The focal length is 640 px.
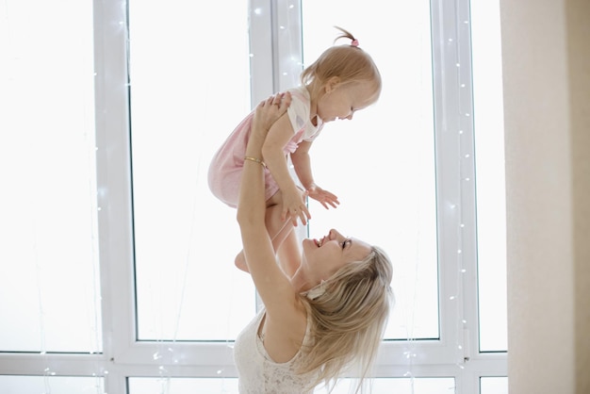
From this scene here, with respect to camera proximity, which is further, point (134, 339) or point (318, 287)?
point (134, 339)

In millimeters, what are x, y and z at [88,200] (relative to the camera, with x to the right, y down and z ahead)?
(-897, 14, 2766)

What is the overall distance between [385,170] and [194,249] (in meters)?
0.86

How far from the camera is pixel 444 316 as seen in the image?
2.61 meters

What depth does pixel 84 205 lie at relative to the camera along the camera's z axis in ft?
9.07

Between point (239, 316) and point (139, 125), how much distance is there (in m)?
0.92

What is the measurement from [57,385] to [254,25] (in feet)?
5.83

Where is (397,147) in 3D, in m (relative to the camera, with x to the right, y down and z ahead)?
(0.41, -0.20, 2.56)

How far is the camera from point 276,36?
8.55 feet

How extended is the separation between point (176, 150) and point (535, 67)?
4.91ft

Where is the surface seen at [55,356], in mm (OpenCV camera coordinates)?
(-1046, 697, 2783)

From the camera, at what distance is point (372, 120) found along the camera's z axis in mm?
2568

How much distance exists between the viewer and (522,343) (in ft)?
6.34

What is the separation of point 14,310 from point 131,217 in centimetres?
68

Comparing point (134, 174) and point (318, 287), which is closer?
point (318, 287)

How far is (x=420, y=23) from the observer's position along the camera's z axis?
2525 mm

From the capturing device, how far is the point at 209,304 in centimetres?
270

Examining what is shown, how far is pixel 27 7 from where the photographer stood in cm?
268

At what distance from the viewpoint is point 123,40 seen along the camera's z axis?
267 cm

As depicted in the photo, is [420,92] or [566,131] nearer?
[566,131]

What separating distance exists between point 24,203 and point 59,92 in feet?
1.65
